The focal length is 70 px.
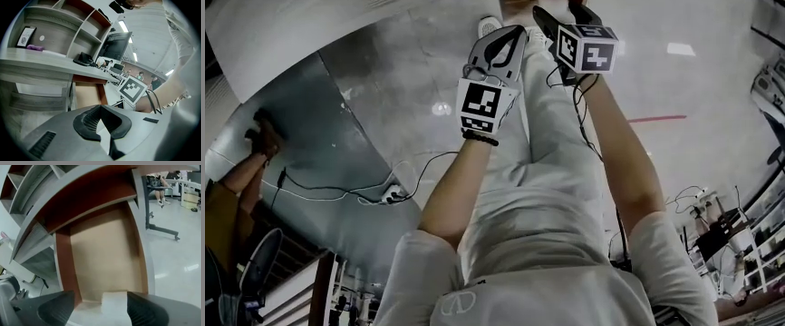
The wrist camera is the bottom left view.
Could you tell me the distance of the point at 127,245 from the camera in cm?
16.4

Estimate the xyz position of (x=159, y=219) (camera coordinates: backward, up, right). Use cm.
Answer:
(-119.9, 59.8, 122.9)

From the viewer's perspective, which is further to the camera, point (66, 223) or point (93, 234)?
point (93, 234)

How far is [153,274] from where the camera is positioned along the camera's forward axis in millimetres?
89

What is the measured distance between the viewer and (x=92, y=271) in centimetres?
18.0

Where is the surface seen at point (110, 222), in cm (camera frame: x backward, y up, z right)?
(-18.6, 6.4, 2.6)

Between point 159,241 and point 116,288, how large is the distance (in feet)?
3.433

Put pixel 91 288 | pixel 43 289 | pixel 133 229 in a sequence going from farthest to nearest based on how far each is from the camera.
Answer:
pixel 43 289 → pixel 91 288 → pixel 133 229

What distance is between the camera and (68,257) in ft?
0.618

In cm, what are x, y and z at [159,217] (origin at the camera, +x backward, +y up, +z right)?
(-122.4, 64.3, 125.8)

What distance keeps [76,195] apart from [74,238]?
131 millimetres

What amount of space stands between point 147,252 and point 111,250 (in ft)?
0.294

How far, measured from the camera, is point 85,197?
113 mm

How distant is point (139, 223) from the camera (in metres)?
0.106

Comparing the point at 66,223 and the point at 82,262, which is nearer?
the point at 66,223

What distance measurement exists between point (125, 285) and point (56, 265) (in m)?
0.181

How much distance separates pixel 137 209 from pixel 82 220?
0.523 feet

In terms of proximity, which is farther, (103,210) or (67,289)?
(103,210)

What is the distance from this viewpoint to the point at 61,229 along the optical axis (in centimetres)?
18.9

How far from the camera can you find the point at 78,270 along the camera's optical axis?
0.194 metres

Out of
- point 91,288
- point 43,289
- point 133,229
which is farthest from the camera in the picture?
point 43,289

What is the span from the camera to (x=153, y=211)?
4.567 ft

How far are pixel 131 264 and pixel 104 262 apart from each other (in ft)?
0.223
